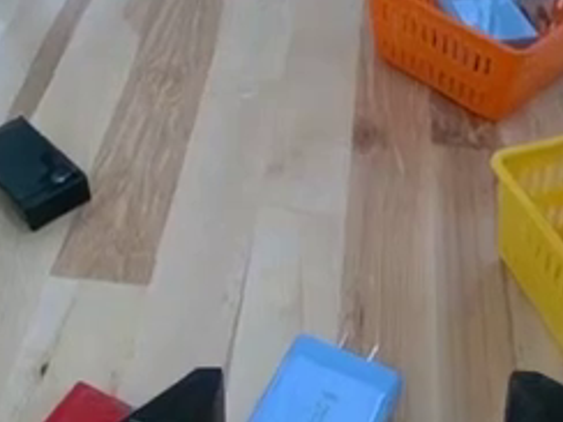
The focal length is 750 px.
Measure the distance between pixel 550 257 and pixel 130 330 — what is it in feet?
0.584

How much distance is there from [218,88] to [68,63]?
9.3cm

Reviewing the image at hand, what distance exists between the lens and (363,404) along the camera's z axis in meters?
0.270

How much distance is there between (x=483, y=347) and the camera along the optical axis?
12.62 inches

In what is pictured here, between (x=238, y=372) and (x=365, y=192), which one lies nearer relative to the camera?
(x=238, y=372)

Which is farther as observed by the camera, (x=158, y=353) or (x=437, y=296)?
(x=437, y=296)

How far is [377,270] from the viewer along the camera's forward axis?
35.0cm

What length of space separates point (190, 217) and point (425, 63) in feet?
0.548

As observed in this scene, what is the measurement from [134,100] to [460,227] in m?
0.196

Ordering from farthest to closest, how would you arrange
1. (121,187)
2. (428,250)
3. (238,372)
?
(121,187)
(428,250)
(238,372)

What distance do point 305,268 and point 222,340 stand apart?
55 millimetres

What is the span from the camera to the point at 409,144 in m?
0.413

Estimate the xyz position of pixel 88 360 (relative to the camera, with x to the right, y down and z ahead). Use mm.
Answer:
(-81, 63, 312)

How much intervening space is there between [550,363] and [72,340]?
0.206 meters

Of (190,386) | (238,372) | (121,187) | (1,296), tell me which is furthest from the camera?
(121,187)

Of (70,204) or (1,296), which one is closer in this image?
(1,296)

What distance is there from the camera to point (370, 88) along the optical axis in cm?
44.7

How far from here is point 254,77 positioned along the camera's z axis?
451 mm

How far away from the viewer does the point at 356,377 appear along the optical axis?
0.278 metres

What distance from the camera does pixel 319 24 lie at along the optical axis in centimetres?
49.4

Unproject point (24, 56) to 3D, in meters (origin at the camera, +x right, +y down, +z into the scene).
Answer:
(-0.154, -0.092, 0.461)

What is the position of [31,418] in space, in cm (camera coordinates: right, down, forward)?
(-9.9, 8.3, 29.2)

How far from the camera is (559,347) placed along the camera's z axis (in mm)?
321
